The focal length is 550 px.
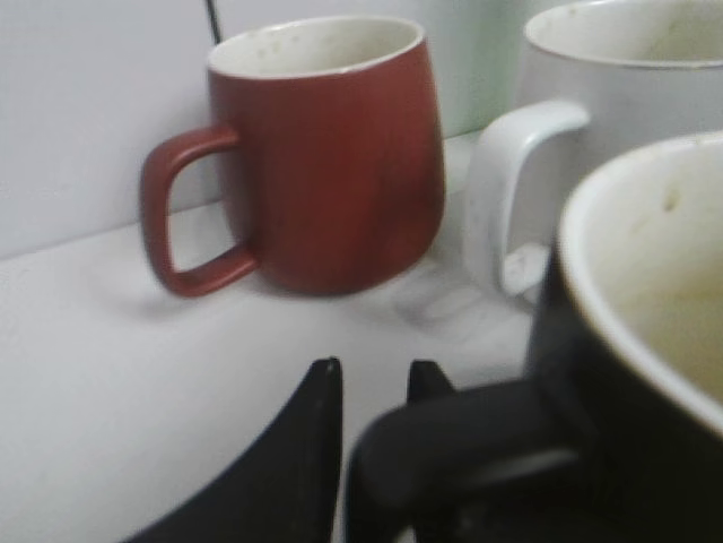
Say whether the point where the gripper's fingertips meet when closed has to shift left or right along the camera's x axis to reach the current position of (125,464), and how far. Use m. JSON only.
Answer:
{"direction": "left", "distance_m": 0.068}

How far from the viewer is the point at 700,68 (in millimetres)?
134

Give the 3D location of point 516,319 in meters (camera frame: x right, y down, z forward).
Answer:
(0.053, 0.023, 0.189)

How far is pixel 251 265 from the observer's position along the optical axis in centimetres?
20.8

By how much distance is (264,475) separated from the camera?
0.249 ft

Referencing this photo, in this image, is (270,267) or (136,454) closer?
(136,454)

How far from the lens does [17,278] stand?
9.61 inches

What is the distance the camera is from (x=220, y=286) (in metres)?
0.201

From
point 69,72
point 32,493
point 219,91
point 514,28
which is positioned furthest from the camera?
point 514,28

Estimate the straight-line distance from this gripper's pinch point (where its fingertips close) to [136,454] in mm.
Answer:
80

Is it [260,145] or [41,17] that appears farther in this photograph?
[41,17]

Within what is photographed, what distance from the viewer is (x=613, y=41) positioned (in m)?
0.199

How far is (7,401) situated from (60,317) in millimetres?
42

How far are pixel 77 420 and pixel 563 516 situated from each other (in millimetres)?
155

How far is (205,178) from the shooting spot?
0.282m

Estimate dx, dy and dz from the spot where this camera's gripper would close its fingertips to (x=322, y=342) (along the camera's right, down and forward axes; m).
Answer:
(-0.016, -0.005, 0.069)

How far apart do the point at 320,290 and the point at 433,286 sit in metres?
0.042

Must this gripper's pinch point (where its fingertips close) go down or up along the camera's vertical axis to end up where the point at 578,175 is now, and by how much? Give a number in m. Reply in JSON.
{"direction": "up", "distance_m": 0.057}

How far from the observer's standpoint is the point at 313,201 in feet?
0.608

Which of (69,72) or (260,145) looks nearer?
(260,145)

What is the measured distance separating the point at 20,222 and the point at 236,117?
14.2 cm

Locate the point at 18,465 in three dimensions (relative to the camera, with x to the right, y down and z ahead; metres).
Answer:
(-0.098, 0.061, 0.160)

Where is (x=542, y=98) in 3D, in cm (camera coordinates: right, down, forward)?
(5.2, -4.4, 16.0)

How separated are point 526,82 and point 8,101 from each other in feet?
0.681

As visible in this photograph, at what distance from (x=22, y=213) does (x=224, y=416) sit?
6.24 inches

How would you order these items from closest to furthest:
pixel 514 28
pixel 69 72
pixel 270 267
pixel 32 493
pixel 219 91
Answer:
1. pixel 32 493
2. pixel 219 91
3. pixel 270 267
4. pixel 69 72
5. pixel 514 28

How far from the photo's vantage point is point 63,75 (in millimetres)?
237
